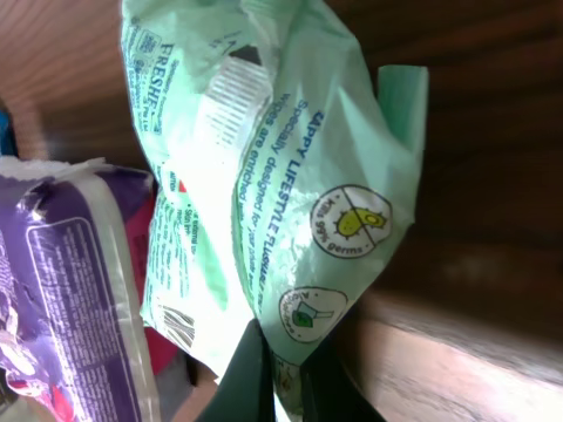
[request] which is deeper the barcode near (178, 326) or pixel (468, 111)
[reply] The barcode near (178, 326)
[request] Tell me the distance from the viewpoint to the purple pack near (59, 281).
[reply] 0.129 m
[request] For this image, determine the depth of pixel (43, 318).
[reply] 0.133 m
